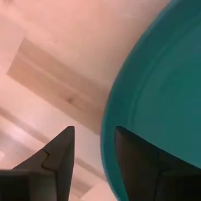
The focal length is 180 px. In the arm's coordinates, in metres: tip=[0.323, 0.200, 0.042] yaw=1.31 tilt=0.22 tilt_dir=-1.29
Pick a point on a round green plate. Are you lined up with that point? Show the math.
Round green plate: at (188, 83)
Spot straight below the gripper: (101, 98)
Gap right in the picture ≈ 0.062 m
Gap up in the picture ≈ 0.019 m
Picture right, in the arm's axes = (cos(yaw), sin(yaw)) = (cos(1.31), sin(1.31)) = (0.258, 0.966)
Picture up, in the arm's axes = (-sin(yaw), cos(yaw)) = (-0.966, 0.258)
Move = gap right * picture right + gap up * picture up = 0.062 * (0.258, 0.966) + 0.019 * (-0.966, 0.258) = (-0.002, 0.065) m
Target = tip + move = (0.323, 0.200) + (-0.002, 0.065) = (0.321, 0.265) m
Distance to move = sqrt((-0.002)^2 + 0.065^2) = 0.065 m
Lined up (within 0.02 m)? 0.065 >= 0.02, so no
